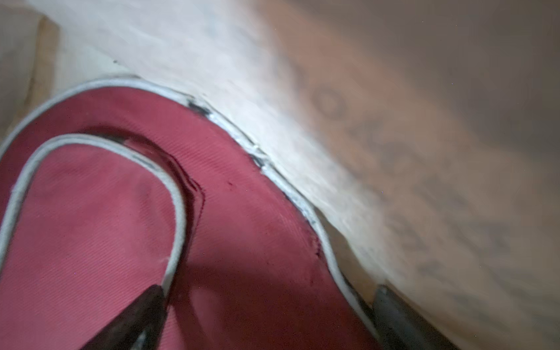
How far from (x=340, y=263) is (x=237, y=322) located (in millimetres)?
52

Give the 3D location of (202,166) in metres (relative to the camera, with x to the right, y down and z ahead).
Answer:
(-0.037, -0.004, 0.104)

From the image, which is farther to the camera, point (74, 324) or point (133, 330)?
point (74, 324)

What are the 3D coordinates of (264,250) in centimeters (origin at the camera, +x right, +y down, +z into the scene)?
(-0.8, 3.2, 10.1)

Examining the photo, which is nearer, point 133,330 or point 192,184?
point 133,330

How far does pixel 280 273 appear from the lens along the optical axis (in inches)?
3.96

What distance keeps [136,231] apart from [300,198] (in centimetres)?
8.1

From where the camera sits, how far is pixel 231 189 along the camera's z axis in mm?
103

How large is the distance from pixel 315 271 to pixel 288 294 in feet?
0.051

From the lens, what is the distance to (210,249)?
0.102 m

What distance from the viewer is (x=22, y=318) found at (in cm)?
10.9

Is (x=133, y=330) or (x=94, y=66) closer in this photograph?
(x=133, y=330)

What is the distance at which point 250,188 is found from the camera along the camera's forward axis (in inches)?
4.08

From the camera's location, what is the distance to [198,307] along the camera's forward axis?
100mm

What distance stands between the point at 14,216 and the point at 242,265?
0.417ft

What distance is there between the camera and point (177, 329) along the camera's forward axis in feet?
0.326

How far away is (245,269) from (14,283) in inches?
4.99

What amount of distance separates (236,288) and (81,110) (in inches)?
4.47

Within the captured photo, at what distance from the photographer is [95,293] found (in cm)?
10.7

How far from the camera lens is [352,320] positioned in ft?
0.322

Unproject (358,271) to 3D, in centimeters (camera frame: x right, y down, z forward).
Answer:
(3.5, 4.1, 10.4)
